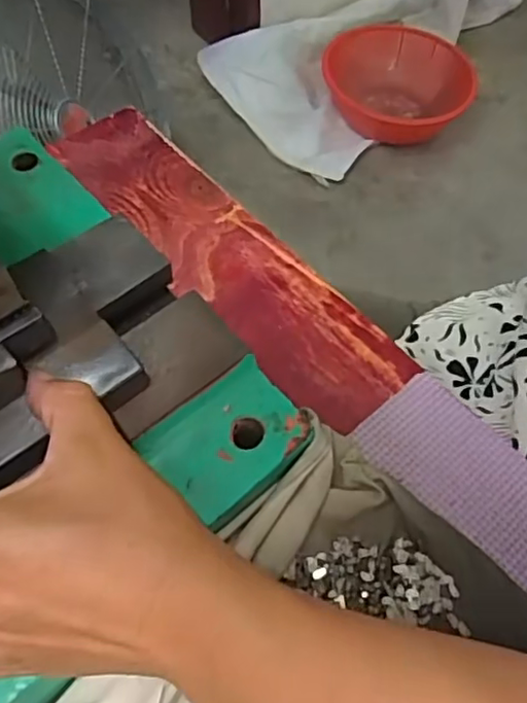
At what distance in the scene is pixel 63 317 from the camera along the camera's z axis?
0.277 m

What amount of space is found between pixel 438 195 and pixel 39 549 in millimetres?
1460

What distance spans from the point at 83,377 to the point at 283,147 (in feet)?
4.352

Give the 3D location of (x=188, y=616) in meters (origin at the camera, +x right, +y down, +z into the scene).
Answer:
(-0.022, 0.079, 0.204)

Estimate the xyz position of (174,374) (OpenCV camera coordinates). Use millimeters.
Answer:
(-39, 8, 288)

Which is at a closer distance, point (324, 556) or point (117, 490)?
point (117, 490)

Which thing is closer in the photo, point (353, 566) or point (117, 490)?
point (117, 490)

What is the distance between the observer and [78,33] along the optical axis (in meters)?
1.077

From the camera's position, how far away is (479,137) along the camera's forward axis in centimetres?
151.0

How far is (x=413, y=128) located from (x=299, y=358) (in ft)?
3.773

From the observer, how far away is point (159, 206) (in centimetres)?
42.3

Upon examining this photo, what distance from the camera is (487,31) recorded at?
174.7cm

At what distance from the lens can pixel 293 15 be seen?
1654 millimetres

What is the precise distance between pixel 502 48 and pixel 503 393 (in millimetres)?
1685

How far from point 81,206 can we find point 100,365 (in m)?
0.123

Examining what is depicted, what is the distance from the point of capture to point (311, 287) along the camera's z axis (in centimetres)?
39.5

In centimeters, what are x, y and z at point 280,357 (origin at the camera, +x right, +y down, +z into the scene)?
(1.1, 0.1, 36.9)

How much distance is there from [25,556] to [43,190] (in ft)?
0.734

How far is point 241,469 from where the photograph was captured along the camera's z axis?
28.4 cm

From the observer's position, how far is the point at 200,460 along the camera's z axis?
282 millimetres
